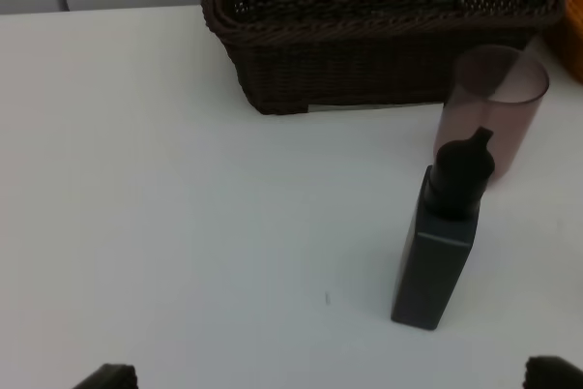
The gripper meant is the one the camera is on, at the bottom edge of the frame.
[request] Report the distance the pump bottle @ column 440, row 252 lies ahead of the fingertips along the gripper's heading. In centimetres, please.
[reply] 20.1 cm.
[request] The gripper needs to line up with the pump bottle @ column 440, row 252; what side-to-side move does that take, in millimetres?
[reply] Right: 69 mm.
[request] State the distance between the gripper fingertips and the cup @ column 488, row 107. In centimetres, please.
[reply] 34.6 cm.
